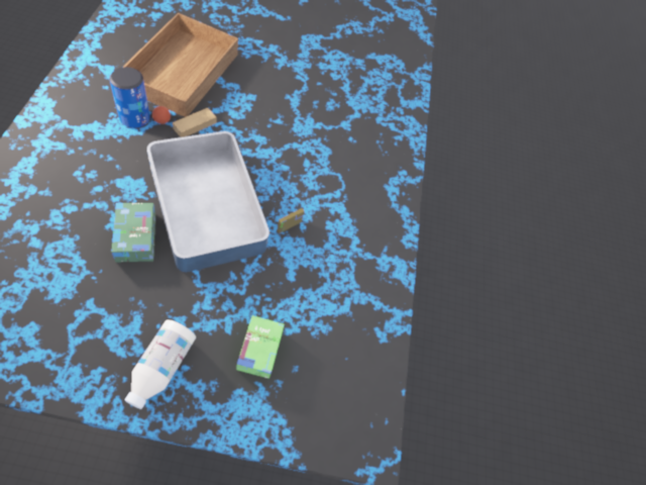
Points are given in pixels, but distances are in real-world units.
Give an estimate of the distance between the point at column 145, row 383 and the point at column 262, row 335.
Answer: ~8.2 inches
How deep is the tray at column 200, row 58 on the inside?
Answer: ~1.8 inches
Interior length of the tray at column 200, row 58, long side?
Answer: ~10.2 inches
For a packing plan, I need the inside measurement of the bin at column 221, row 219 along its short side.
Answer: ~6.9 inches
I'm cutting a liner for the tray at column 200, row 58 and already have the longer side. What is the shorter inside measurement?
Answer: ~6.5 inches
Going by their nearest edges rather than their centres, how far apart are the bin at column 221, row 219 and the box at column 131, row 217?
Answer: ~0.5 inches
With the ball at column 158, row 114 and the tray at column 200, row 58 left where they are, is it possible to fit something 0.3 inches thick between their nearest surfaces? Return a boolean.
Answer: True
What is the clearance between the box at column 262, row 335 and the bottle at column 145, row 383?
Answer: ~3.3 inches
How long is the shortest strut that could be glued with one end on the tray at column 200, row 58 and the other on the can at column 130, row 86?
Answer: ~1.2 inches
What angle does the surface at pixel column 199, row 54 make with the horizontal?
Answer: ~0°
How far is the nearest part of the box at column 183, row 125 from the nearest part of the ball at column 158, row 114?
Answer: ~0.6 inches
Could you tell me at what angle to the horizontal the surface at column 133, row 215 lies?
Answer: ~0°
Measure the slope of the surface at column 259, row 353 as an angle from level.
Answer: ~0°
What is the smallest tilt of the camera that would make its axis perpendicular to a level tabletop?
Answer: ~32°
